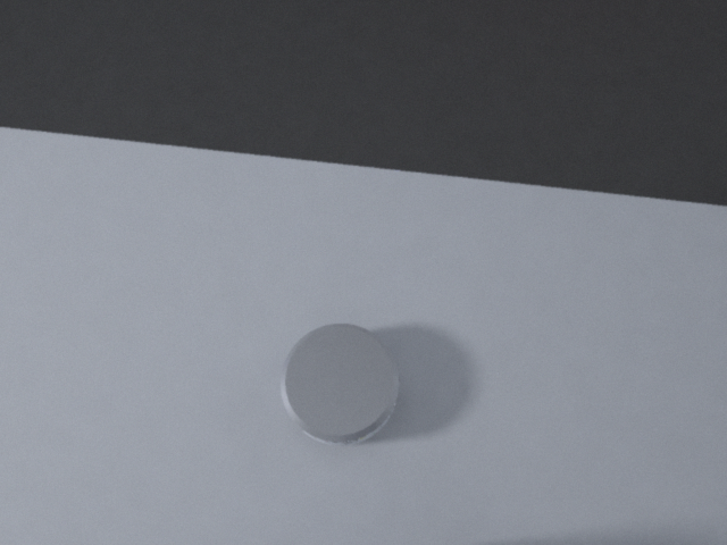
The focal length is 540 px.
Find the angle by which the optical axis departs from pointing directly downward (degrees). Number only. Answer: 23
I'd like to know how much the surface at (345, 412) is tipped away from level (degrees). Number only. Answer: 0
